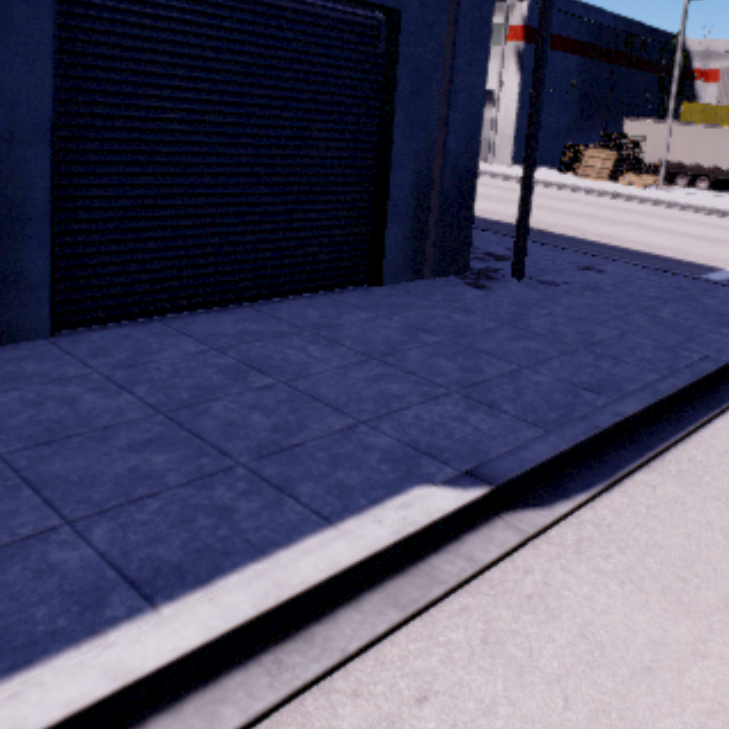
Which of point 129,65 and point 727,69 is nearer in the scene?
point 129,65

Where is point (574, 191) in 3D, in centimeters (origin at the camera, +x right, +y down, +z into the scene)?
(987, -815, 3271)

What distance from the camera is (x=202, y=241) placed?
33.8 feet

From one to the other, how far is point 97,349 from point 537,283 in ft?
24.3

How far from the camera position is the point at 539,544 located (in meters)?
5.77

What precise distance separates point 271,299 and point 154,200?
92.7 inches

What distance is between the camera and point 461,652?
4.74m

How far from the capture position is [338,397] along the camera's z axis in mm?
7625

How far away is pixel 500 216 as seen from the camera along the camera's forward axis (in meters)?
22.8

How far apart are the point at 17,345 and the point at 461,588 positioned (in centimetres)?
574

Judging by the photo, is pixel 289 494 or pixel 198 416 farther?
pixel 198 416

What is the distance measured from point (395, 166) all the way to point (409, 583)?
312 inches

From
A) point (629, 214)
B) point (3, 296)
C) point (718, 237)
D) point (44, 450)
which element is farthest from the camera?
point (629, 214)

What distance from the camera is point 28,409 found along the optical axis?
7.17 meters

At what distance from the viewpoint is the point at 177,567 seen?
16.6 feet

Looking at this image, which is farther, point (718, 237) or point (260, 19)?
point (718, 237)

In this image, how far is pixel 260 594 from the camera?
15.6 feet

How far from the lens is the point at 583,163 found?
38.1 meters

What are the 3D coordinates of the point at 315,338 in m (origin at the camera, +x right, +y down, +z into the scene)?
(-0.54, -0.39, 9.36)

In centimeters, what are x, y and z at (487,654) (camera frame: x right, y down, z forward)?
(78, 169, 471)

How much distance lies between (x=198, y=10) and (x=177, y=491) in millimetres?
6292

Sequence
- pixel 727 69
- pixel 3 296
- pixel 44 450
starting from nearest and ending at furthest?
pixel 44 450 < pixel 3 296 < pixel 727 69

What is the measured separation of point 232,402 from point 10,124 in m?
3.76
